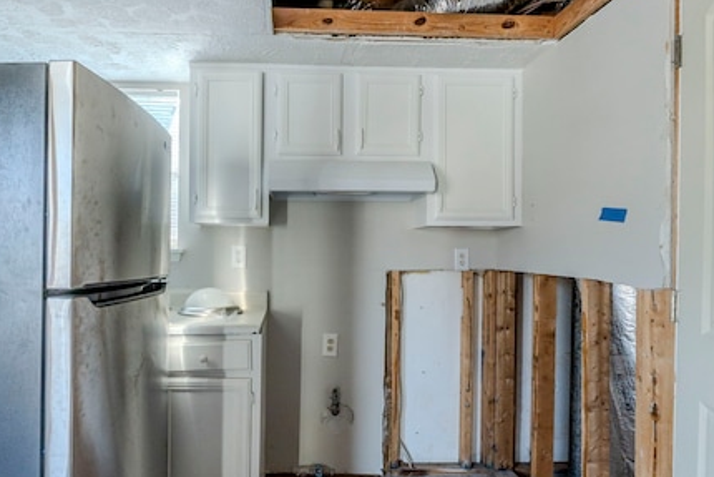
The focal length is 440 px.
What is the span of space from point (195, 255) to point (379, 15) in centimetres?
143

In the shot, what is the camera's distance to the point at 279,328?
236 centimetres

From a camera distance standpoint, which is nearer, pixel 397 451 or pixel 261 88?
pixel 261 88

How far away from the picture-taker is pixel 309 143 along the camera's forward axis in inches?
82.2

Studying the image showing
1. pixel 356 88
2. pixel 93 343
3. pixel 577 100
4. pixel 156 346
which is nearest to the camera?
pixel 93 343

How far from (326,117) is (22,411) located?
166 cm

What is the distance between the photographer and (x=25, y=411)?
3.00ft

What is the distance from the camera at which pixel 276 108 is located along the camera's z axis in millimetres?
2069

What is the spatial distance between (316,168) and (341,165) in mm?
120

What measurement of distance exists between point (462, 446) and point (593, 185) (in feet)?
5.16

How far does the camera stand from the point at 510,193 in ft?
7.35

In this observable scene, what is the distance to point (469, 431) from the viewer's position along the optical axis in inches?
97.7

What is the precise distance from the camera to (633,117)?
1482 mm

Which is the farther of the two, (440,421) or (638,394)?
(440,421)

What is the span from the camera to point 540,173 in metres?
2.06

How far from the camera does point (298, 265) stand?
2.38 m

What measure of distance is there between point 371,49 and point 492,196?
0.89 metres

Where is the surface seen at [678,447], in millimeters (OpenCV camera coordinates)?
(870, 580, 1322)

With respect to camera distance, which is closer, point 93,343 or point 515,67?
point 93,343

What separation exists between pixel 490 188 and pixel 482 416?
4.12 feet

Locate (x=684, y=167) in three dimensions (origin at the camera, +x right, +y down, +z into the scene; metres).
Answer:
(0.87, -0.19, 1.32)

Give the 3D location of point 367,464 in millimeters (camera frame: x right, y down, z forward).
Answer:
(47, 1233, 2389)

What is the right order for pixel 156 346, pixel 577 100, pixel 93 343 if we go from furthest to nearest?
1. pixel 577 100
2. pixel 156 346
3. pixel 93 343
